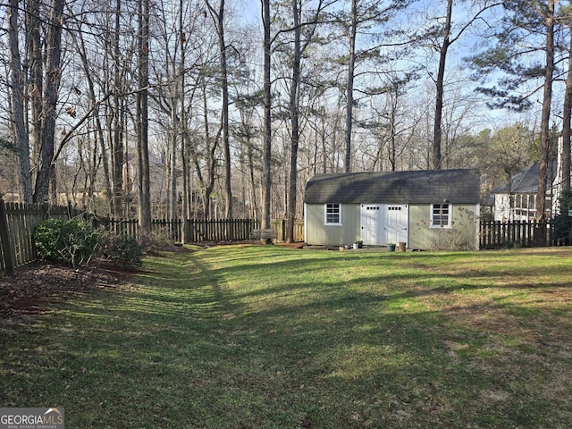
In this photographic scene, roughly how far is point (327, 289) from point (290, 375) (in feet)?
10.3

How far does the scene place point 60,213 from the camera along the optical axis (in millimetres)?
8359

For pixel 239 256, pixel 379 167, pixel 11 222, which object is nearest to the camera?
pixel 11 222

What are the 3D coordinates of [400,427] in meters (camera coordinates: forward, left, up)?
(2.84, -0.90, -1.66)

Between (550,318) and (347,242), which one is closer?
(550,318)

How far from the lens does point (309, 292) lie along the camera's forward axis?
6648mm

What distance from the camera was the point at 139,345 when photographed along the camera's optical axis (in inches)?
164

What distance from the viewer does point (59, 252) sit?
719 cm

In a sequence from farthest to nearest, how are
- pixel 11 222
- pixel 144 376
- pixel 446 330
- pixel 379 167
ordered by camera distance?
pixel 379 167 → pixel 11 222 → pixel 446 330 → pixel 144 376

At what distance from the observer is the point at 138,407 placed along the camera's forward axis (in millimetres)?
2963

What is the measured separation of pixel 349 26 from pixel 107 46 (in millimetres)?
16892

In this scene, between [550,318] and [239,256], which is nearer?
[550,318]

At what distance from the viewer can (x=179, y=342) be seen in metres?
4.48

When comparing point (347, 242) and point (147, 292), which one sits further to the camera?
point (347, 242)

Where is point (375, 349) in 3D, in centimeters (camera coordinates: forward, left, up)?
(419, -103, -155)

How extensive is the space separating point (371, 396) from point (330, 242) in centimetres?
1563

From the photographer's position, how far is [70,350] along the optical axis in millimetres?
3682

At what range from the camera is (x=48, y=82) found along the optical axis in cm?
844

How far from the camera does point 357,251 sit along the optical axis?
51.1ft

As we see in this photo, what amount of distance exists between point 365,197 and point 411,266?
1025 centimetres

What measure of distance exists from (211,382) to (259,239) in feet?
54.0

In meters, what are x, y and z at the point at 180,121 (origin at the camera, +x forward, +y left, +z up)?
(21.34, 6.16, 5.48)

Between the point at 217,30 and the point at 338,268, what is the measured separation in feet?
57.5
